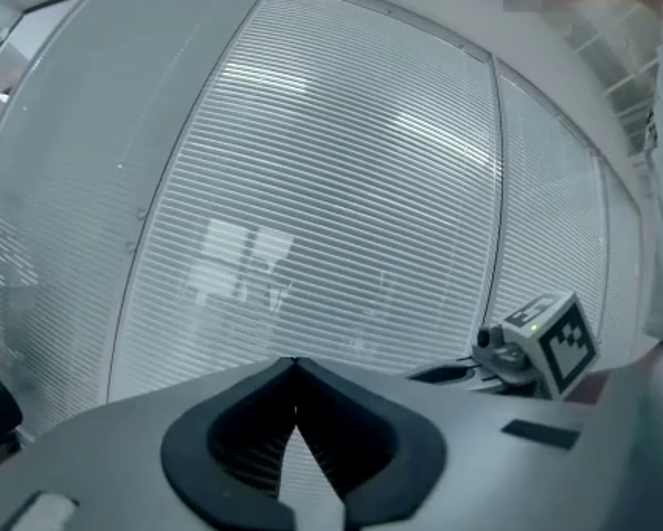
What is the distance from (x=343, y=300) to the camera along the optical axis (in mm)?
663

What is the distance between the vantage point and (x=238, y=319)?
0.596 meters

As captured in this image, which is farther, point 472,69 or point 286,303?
point 472,69

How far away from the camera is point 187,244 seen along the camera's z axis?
0.563m

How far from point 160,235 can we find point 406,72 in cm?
104.3

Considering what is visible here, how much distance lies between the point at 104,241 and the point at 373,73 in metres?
1.067

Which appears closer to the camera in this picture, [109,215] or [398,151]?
[109,215]

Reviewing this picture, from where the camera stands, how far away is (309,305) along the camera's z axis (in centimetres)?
64.1

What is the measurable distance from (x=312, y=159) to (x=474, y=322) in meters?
0.759

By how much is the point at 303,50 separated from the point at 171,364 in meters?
1.133

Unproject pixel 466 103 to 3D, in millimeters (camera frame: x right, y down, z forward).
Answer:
(583, -643, 795)

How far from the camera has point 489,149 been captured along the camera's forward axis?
0.812 m

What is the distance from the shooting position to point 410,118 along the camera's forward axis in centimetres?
72.7

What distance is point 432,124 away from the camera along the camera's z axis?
29.45 inches

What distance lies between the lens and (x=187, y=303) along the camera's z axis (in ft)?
1.848

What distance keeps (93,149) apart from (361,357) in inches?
42.88

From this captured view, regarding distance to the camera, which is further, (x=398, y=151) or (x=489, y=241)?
(x=489, y=241)

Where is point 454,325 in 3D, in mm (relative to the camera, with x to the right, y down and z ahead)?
(408, 199, 752)

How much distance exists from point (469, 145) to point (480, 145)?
6.3 cm

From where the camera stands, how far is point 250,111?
601 millimetres

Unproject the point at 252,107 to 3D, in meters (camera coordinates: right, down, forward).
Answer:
(-0.231, -0.492, 0.602)
